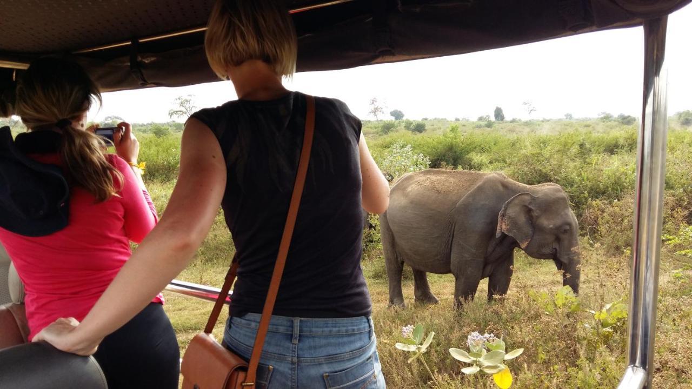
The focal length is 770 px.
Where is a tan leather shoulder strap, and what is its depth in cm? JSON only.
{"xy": [284, 244], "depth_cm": 175.8}
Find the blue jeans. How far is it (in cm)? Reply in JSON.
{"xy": [311, 352], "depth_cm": 180.9}
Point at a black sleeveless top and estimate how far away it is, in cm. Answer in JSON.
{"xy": [270, 198], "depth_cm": 177.7}
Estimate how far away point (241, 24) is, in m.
1.847
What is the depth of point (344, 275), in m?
1.860
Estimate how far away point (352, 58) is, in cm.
271.0
